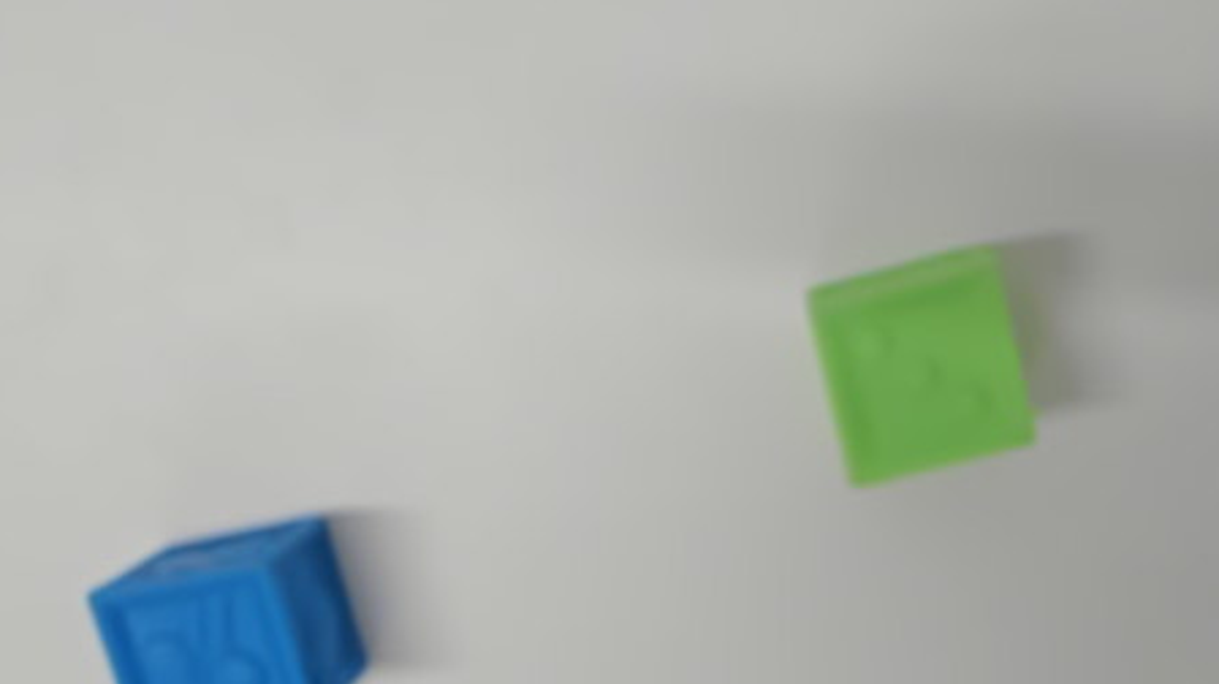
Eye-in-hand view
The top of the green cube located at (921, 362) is 5.3 cm above the table.
